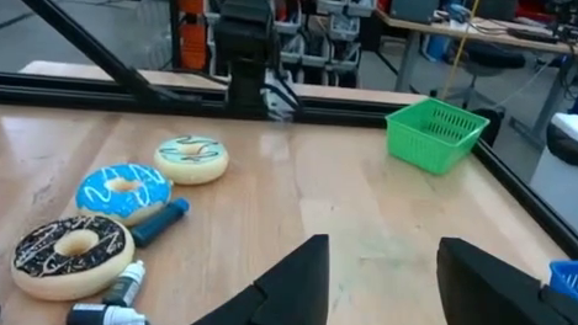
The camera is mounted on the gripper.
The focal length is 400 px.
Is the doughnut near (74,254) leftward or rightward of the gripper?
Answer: left
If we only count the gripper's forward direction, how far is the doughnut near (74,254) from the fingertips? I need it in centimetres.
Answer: 17.5
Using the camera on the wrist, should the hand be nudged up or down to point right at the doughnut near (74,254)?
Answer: down
